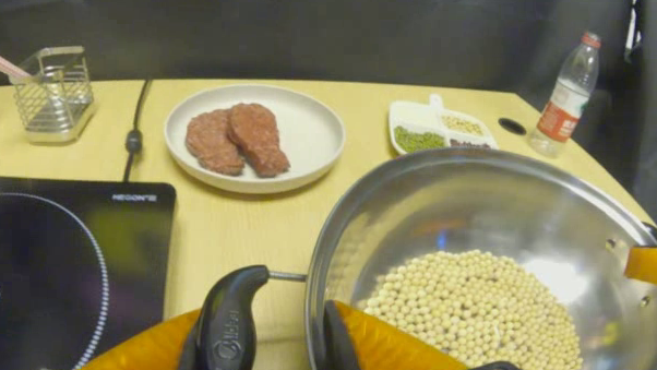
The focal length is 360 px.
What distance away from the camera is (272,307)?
25.7 centimetres

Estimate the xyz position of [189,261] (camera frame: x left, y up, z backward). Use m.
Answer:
(0.117, -0.078, -0.279)

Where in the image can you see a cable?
(134,144)

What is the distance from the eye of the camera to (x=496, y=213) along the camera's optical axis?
273 mm

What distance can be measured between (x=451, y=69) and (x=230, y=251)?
62.9 cm

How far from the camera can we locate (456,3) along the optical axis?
577 mm

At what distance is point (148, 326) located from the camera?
17.3 cm

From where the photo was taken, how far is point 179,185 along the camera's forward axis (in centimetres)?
34.9

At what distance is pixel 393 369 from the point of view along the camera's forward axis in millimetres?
96

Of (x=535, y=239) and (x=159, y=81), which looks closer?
(x=535, y=239)

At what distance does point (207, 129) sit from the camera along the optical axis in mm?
404

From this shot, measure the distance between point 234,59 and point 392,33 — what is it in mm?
303

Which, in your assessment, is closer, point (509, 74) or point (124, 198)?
point (124, 198)

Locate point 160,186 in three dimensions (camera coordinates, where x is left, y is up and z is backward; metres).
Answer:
(0.138, -0.004, -0.266)

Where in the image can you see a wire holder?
(54, 90)

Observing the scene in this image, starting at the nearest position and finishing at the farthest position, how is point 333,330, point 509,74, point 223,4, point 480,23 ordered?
point 333,330 < point 223,4 < point 480,23 < point 509,74

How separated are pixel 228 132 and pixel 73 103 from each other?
226 millimetres

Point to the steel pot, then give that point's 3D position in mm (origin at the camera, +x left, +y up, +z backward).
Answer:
(503, 221), at (-151, -39, -274)

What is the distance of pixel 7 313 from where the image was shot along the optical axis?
0.443 ft
